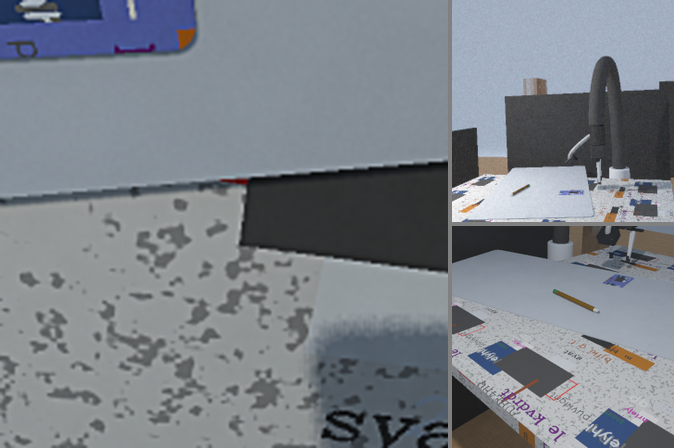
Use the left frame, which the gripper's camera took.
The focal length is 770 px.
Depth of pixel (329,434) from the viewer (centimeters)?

13.9 cm

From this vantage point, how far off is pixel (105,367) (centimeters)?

13.4 cm

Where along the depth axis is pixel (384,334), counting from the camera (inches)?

4.9 in

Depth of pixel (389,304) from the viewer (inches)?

4.8 in

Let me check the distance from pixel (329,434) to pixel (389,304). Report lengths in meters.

0.032 m

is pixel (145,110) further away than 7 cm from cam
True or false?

True

